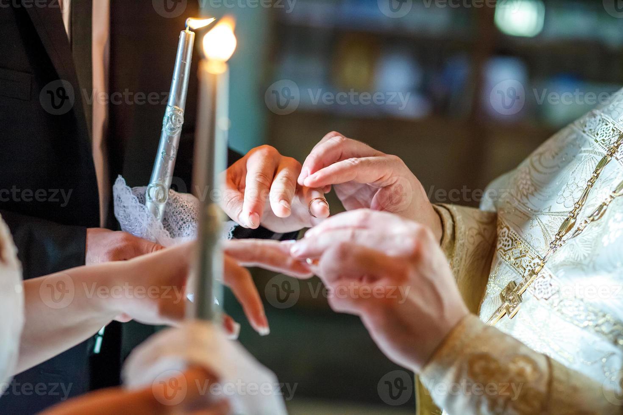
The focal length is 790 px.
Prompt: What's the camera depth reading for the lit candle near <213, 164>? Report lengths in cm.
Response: 54.7

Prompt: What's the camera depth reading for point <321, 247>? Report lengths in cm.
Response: 71.8

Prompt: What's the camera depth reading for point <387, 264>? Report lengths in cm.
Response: 69.5

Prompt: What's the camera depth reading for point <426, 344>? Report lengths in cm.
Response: 71.5

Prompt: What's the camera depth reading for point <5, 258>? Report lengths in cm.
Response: 69.8

